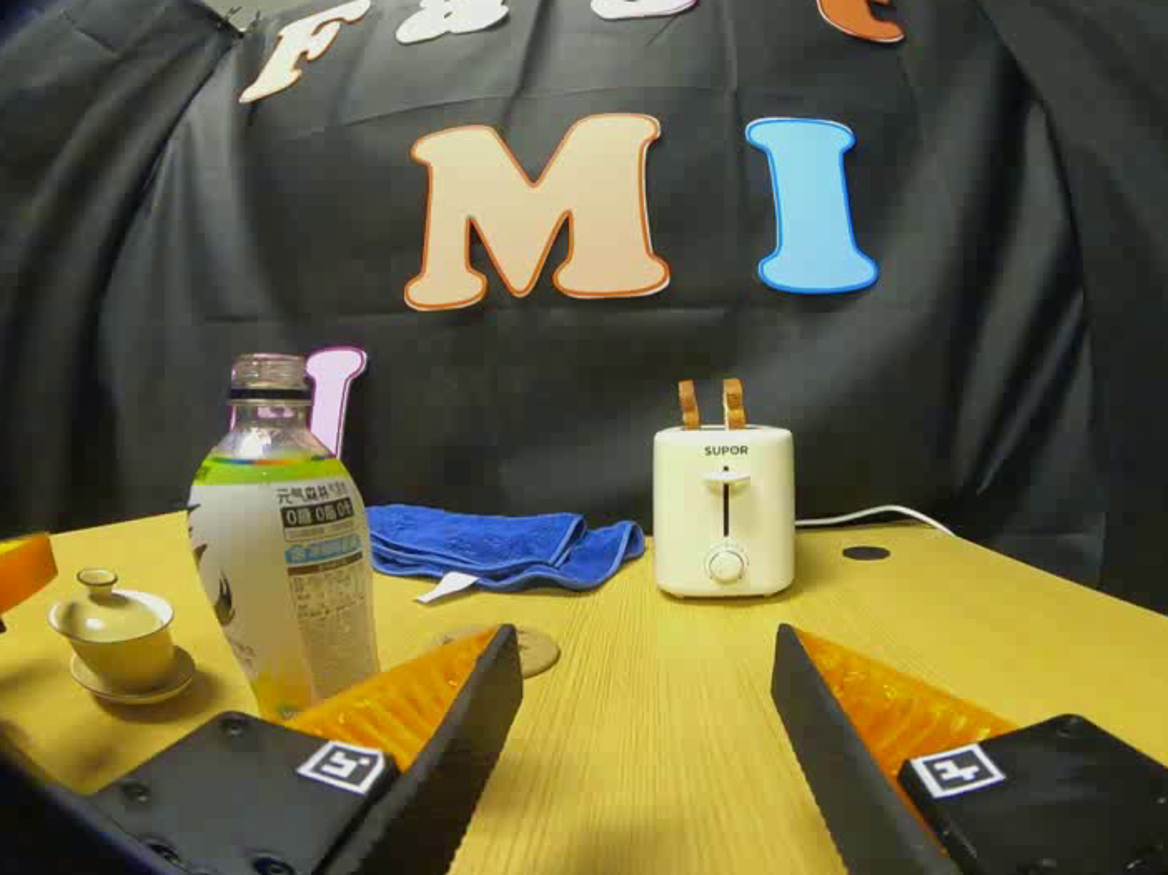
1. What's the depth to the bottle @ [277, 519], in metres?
~0.126 metres.
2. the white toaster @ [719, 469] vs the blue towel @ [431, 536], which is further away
The blue towel.
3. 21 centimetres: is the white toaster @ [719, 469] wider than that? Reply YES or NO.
NO.
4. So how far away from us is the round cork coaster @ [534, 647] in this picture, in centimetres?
~35.9 centimetres.
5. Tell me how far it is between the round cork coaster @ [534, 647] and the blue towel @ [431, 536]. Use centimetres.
~26.6 centimetres.
